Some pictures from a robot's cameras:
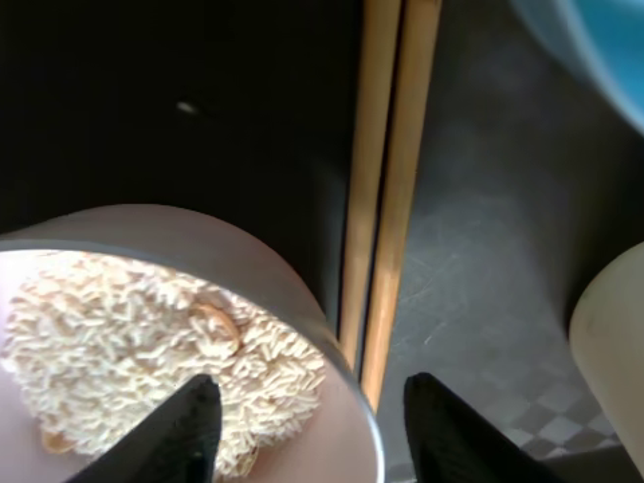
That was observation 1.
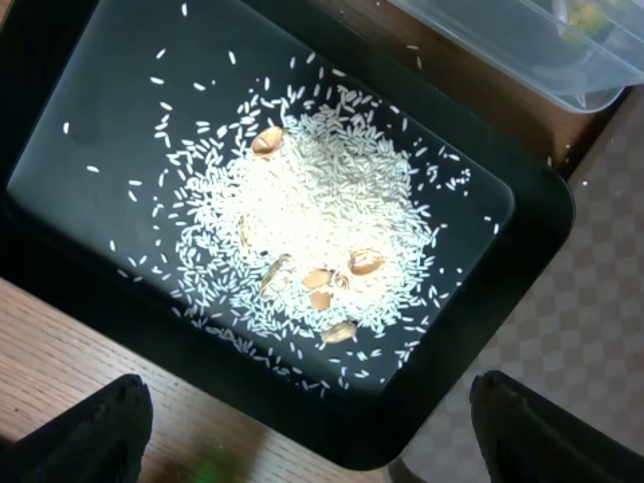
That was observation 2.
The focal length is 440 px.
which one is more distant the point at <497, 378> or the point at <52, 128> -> the point at <52, 128>
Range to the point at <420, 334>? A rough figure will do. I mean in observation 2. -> 26 cm
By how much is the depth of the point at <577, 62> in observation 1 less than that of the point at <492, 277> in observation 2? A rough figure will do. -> 14 cm
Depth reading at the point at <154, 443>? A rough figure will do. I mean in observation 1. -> 6 cm
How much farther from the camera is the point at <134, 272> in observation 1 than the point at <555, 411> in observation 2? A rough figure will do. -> 4 cm
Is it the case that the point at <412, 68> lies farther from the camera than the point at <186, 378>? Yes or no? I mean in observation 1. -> no
